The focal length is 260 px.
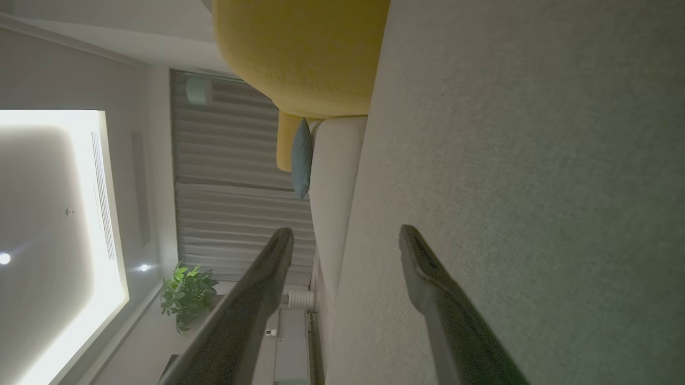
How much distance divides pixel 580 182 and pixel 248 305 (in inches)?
5.31

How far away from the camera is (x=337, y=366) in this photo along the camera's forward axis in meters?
0.441

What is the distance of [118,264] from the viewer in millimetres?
3046

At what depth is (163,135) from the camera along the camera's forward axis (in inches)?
133.90

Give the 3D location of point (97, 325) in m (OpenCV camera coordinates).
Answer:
(-2.746, 1.259, 2.832)

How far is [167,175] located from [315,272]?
2.460m

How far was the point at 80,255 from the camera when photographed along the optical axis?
2.652m

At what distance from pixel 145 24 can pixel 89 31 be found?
0.517 m

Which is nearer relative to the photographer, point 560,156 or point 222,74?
point 560,156

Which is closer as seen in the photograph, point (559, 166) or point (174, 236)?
point (559, 166)

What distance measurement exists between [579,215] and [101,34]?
2.601m

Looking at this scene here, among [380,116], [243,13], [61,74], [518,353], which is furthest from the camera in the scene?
[61,74]

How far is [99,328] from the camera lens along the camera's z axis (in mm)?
2802

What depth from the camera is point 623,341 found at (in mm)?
91

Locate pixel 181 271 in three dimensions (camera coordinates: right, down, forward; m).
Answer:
(-2.127, 0.765, 3.452)

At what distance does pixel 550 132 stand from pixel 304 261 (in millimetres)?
4363

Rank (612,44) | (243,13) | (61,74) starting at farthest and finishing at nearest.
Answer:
(61,74), (243,13), (612,44)

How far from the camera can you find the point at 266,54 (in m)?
0.487

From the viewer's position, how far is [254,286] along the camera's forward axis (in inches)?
3.06

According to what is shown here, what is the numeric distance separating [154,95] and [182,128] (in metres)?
0.472

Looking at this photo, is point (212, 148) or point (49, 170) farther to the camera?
point (212, 148)

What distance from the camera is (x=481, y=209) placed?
0.504 ft

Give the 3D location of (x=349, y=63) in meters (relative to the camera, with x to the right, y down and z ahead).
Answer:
(0.014, -0.293, 0.509)
